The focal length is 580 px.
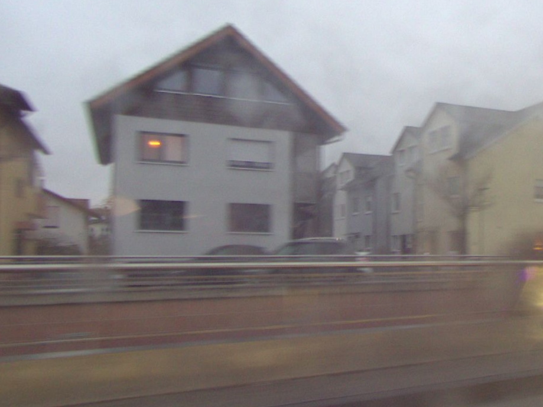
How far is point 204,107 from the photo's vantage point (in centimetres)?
2582

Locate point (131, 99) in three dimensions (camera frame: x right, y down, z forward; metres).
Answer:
(-5.54, -4.01, 25.03)

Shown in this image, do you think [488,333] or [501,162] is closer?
[488,333]

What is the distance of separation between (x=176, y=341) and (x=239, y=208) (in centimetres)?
1305

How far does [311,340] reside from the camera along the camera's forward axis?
573 inches

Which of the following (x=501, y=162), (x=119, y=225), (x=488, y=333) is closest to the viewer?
(x=488, y=333)

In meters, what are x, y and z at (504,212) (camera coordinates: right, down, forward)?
(12.57, 0.45, 29.94)

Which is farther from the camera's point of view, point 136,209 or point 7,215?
point 7,215

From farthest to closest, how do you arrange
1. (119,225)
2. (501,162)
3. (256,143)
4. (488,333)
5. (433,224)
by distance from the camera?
(433,224)
(501,162)
(256,143)
(119,225)
(488,333)

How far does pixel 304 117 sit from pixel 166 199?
23.2ft

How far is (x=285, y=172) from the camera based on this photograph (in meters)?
26.5

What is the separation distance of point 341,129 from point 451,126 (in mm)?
7521

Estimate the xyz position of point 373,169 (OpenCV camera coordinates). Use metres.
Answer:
(7.32, -2.36, 41.22)

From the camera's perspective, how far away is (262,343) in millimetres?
14145

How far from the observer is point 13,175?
2892cm

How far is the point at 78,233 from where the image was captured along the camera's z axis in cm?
5571

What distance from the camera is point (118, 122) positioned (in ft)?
81.8

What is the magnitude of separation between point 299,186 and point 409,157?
46.0 feet

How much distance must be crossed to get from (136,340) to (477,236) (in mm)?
21156

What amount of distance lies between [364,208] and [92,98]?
23.2m

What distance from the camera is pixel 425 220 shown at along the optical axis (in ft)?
109

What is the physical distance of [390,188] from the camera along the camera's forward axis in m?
40.4

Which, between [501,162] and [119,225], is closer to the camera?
[119,225]
